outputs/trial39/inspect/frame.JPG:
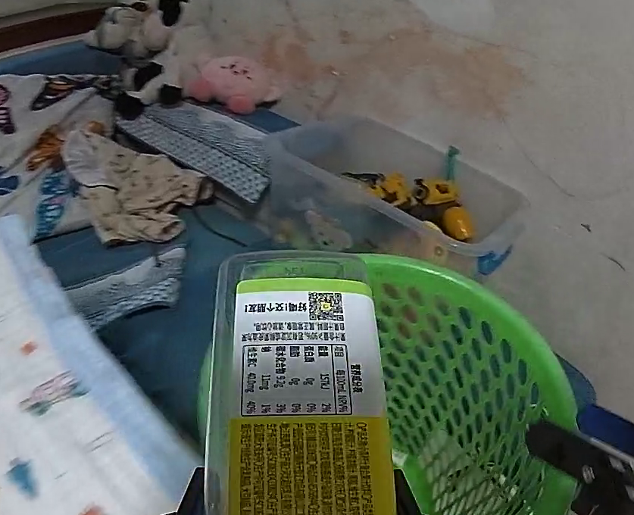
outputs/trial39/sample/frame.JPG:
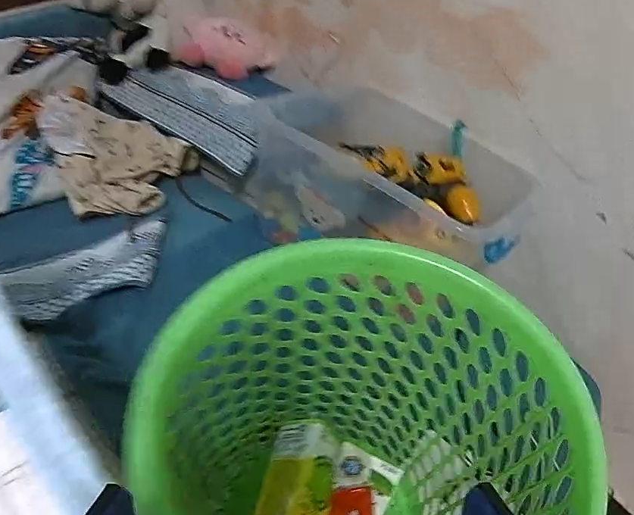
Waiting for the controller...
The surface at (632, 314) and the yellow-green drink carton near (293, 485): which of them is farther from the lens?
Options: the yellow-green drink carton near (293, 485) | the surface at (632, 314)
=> the surface at (632, 314)
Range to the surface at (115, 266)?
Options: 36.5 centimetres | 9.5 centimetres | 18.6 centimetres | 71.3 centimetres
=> 71.3 centimetres
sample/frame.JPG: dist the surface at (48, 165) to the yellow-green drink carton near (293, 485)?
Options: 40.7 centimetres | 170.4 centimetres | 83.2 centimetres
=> 83.2 centimetres
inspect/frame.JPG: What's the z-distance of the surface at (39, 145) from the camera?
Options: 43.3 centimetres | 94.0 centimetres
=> 94.0 centimetres
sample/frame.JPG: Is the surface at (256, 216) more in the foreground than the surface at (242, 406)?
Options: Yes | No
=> No
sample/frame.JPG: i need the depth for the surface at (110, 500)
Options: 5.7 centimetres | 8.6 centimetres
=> 8.6 centimetres
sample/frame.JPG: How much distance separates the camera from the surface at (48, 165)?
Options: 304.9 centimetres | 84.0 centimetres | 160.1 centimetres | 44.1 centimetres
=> 84.0 centimetres
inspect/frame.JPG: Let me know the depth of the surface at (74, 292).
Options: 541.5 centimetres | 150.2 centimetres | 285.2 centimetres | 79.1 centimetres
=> 79.1 centimetres
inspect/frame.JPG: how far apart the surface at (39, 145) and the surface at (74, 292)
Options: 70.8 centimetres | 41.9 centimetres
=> 41.9 centimetres
